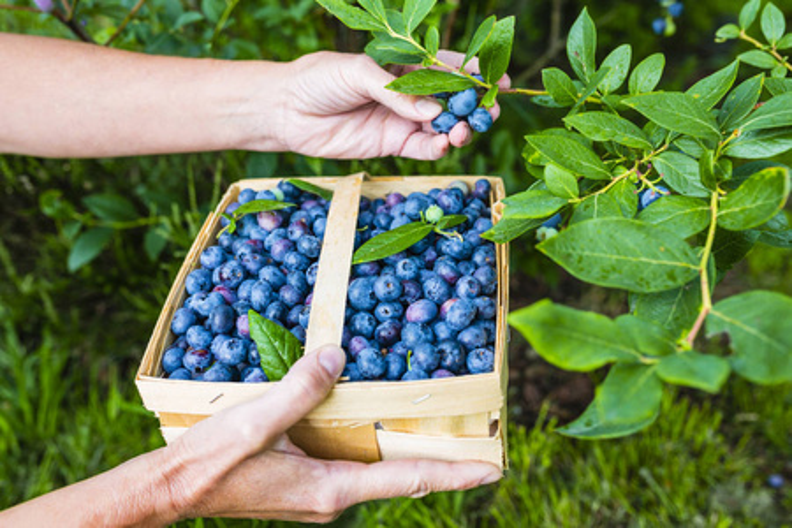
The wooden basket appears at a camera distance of 52 cm.
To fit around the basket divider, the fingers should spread 2 cm.
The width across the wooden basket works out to 21 cm.
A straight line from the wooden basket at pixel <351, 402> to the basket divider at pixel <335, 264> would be 9 cm long.
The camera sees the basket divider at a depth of 56 cm.
